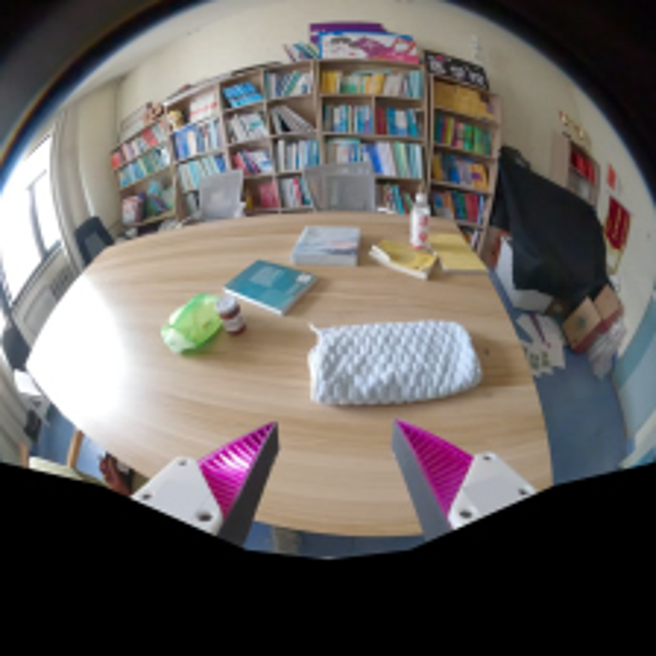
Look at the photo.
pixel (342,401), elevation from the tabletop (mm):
25
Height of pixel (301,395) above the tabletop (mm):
0
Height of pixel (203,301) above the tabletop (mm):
78
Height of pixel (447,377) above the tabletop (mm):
31
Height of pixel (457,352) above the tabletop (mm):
33
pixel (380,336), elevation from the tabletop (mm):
33
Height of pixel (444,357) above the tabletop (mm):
32
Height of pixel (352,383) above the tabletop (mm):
35
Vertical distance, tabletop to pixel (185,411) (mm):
0
